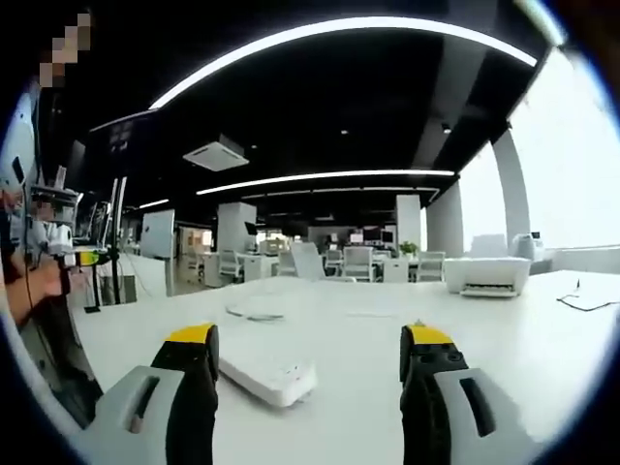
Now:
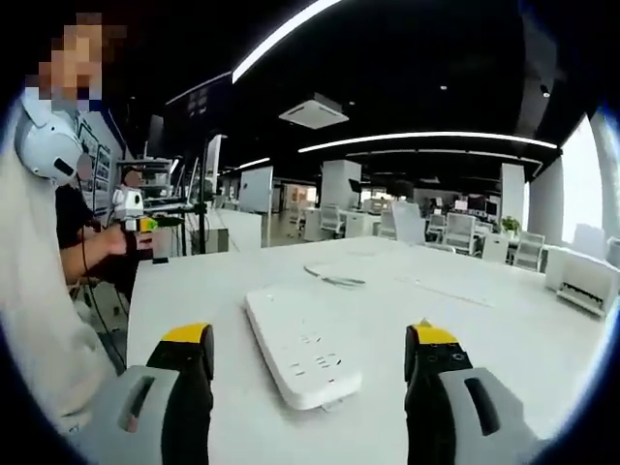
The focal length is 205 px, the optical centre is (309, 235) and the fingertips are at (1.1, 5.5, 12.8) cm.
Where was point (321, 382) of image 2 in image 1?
[290, 380]
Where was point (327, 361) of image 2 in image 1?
[286, 369]
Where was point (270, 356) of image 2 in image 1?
[234, 369]
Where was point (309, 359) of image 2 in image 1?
[274, 370]
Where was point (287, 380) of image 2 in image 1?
[262, 382]
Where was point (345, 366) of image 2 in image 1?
[302, 368]
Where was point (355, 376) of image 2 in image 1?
[312, 374]
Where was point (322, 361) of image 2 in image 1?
[283, 370]
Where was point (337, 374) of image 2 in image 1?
[300, 373]
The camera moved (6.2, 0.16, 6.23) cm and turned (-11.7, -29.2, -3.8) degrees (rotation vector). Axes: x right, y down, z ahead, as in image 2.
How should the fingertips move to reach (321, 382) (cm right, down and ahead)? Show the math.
Match in image 1: (290, 380)
Lens distortion: too large to triangulate
Estimated depth ≈ 13.6 cm
Right of the camera ≈ 1.0 cm
Down from the camera ≈ 12.0 cm
Offset = (right, down, depth) - fingertips = (1.0, 12.0, 13.6) - (1.1, 5.5, 12.8) = (-0.1, 6.5, 0.8) cm
Between the fingers? no
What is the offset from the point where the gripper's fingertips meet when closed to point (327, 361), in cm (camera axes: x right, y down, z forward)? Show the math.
Match in image 1: (286, 369)
Lens distortion: too large to triangulate
Estimated depth ≈ 16.4 cm
Right of the camera ≈ 1.7 cm
Down from the camera ≈ 11.7 cm
Offset = (right, down, depth) - fingertips = (1.7, 11.7, 16.4) - (1.1, 5.5, 12.8) = (0.6, 6.2, 3.6) cm
Between the fingers? no
